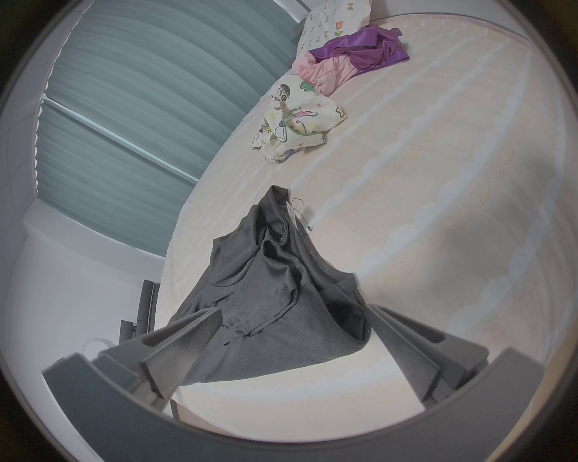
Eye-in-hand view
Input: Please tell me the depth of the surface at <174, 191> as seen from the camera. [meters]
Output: 1.466
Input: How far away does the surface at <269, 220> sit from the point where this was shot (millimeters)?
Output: 210
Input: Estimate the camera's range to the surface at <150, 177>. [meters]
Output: 1.256
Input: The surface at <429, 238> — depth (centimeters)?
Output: 9.2
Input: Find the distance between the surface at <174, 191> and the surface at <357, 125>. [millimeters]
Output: 1896
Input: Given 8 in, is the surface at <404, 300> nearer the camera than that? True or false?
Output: true
